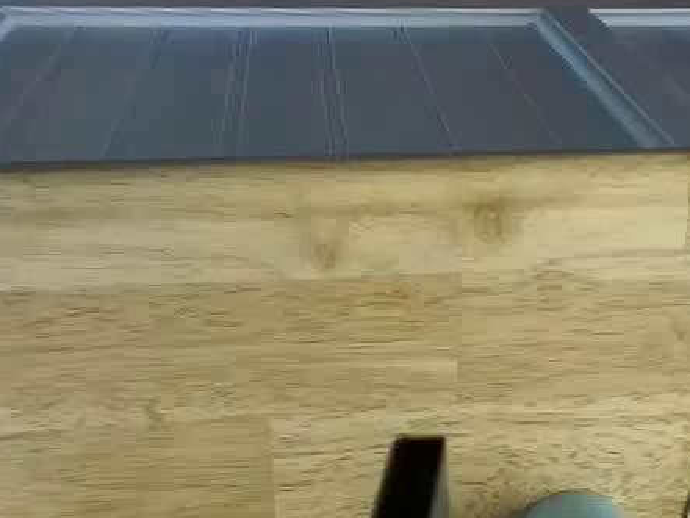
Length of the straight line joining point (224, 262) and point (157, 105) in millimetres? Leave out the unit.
218
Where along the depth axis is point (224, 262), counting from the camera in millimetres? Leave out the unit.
482
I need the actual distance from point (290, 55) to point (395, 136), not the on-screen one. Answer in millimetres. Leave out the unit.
223
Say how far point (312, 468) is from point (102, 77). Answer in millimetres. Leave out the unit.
319
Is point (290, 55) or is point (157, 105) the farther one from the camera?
point (290, 55)
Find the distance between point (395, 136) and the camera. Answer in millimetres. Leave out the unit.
595
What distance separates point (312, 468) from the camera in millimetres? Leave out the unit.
521
